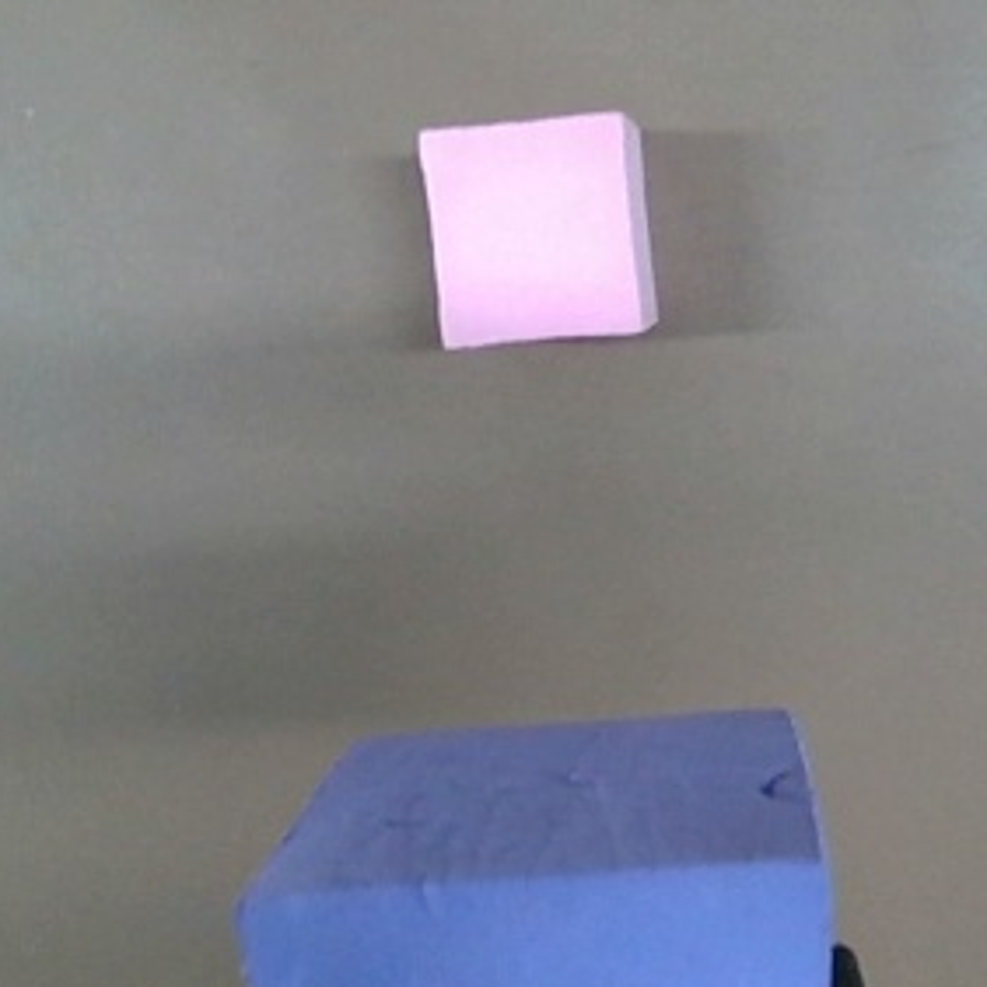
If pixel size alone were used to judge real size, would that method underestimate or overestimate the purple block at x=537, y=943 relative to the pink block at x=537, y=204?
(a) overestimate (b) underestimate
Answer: a
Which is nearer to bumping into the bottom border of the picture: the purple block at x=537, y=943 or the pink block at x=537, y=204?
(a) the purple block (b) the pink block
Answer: a
